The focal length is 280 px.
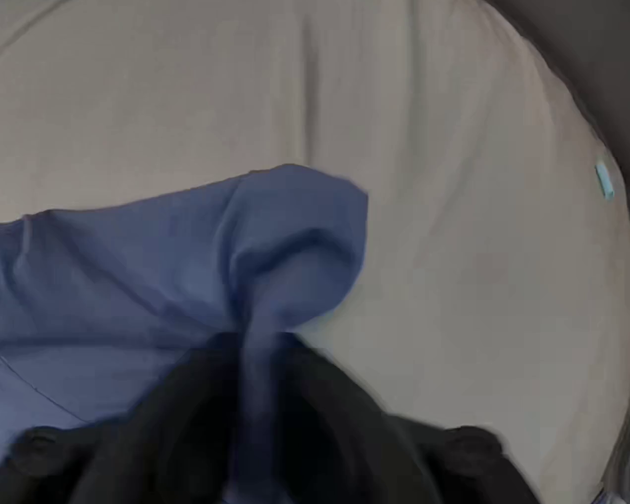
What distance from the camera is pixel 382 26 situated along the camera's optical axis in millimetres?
211

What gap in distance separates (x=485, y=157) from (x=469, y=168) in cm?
2.5

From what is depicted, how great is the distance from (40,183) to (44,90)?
3.94 inches

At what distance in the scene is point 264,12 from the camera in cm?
18.7

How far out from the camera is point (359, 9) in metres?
0.217

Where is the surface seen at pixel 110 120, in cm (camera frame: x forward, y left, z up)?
(12.5, 12.1, 7.9)

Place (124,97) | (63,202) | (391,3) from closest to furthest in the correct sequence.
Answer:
(63,202) < (124,97) < (391,3)

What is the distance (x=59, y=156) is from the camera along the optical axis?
0.365 ft

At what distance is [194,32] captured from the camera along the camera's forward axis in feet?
0.534

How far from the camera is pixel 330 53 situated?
0.586 ft

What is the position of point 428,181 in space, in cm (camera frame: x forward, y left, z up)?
(15.8, -6.9, 4.0)

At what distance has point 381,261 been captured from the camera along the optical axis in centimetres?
13.6

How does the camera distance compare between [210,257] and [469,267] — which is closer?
[210,257]

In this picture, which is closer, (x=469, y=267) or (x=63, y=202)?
(x=63, y=202)

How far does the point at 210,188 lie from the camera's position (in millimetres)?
127

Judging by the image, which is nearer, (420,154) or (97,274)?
(97,274)

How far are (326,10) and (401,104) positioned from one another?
137 millimetres

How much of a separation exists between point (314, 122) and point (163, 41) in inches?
5.67

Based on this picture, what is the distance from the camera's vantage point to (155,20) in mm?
163

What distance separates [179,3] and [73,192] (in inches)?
8.75

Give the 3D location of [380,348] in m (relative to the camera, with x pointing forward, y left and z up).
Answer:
(0.124, -0.031, -0.044)

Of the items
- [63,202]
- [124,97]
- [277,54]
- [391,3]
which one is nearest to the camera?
[63,202]

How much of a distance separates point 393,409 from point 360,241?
0.265ft
